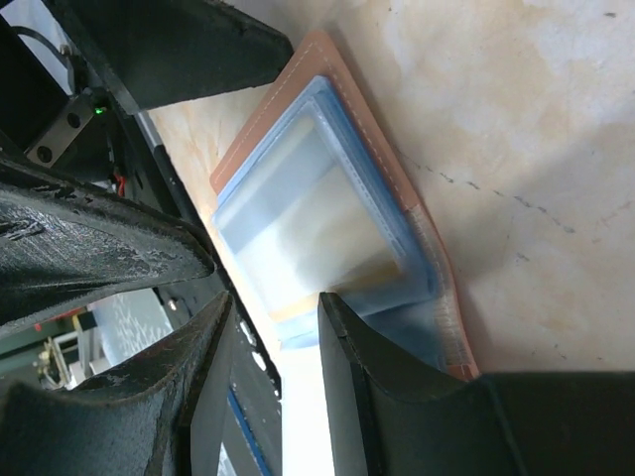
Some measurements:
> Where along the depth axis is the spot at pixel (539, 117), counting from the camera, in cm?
approximately 9.0 centimetres
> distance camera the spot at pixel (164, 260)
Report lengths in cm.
approximately 9.0 centimetres
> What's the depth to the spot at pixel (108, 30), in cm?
approximately 13.9 centimetres
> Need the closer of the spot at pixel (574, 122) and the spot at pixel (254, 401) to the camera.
the spot at pixel (574, 122)
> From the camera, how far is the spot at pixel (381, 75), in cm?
approximately 11.7 centimetres
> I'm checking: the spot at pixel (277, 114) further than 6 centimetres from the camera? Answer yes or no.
yes
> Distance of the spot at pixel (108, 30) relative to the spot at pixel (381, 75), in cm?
approximately 9.4 centimetres
